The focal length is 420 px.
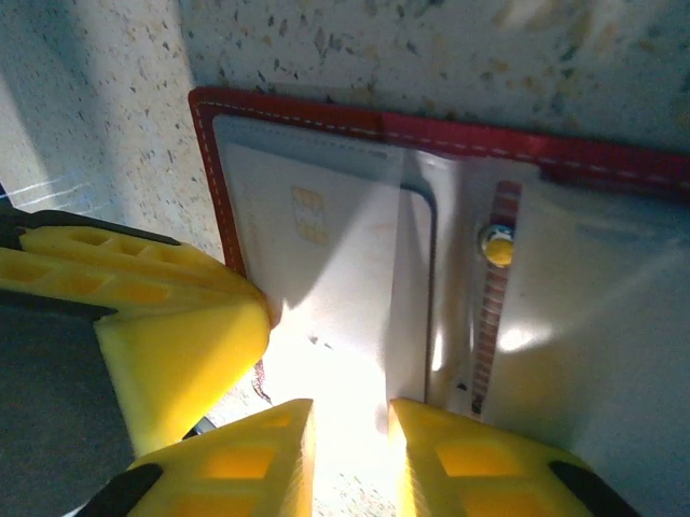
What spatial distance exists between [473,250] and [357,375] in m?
0.05

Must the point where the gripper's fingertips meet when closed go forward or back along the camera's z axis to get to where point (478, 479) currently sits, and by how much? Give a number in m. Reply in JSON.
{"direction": "back", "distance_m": 0.034}

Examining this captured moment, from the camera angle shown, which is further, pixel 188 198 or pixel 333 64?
pixel 188 198

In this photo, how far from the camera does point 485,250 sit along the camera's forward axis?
0.212 ft

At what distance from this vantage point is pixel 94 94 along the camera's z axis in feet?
0.49

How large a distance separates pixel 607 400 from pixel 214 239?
114 mm

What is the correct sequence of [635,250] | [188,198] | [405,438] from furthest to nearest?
1. [188,198]
2. [405,438]
3. [635,250]

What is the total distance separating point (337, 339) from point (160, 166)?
0.09 m

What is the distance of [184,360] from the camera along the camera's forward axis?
9.0cm

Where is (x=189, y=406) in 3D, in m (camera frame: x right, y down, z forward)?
(-0.035, 0.032, 0.093)

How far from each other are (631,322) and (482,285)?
2.1 cm

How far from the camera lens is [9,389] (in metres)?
0.08

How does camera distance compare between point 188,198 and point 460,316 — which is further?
point 188,198

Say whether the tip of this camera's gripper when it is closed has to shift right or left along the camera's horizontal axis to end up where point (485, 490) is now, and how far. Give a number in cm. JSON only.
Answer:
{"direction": "right", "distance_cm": 1.8}

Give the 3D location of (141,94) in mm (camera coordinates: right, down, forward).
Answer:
(-61, -50, 124)

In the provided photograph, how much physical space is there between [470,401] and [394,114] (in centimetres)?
5.5

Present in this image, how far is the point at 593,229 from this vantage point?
2.07 inches

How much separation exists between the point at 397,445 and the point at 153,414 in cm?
5.0

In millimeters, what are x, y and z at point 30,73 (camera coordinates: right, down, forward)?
(-146, -87, 193)

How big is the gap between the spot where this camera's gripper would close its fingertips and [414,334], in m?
0.03

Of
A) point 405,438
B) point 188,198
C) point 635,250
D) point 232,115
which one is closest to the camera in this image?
point 635,250

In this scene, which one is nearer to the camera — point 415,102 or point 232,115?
point 415,102

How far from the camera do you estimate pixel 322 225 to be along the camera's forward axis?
0.08 meters

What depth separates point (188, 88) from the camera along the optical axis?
0.10 m

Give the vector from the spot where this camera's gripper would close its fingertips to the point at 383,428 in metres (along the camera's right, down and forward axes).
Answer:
(0.008, 0.006, 0.011)

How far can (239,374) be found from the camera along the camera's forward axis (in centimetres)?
10.4

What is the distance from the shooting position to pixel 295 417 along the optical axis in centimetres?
7.9
